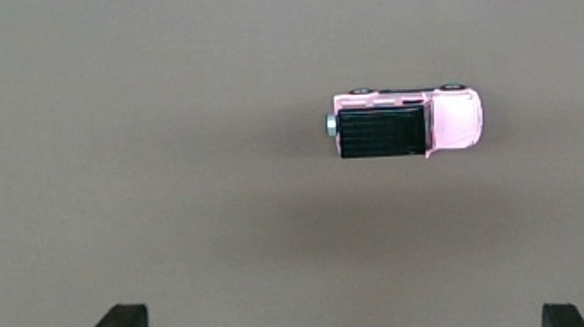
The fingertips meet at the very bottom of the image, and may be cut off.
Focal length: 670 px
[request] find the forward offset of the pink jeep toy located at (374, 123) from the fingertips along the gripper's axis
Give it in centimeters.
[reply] 38
